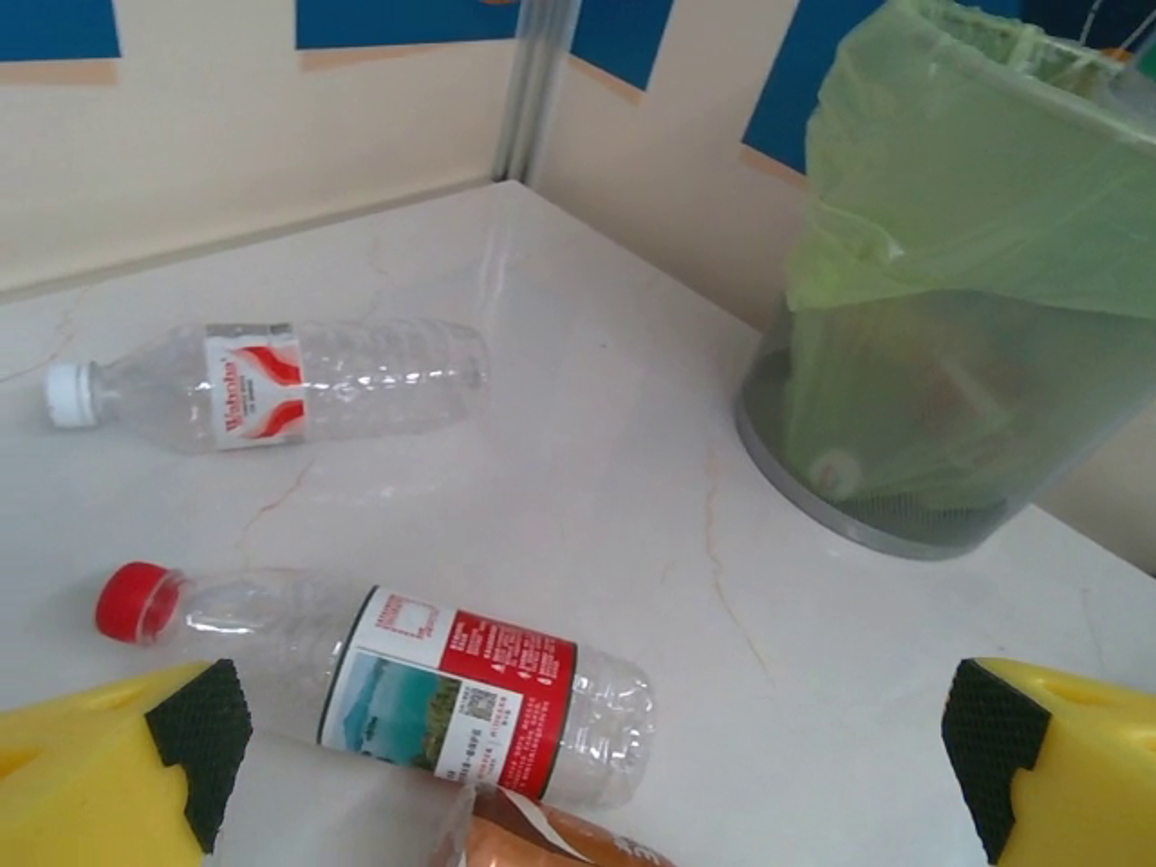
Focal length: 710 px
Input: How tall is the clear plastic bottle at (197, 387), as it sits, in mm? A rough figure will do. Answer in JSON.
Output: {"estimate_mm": 63}
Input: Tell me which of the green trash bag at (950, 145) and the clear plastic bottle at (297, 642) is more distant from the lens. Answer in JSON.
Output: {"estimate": "green trash bag"}
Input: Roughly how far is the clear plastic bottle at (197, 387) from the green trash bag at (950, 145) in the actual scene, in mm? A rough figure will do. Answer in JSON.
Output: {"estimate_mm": 388}
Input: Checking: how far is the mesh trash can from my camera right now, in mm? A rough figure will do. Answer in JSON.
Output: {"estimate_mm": 359}
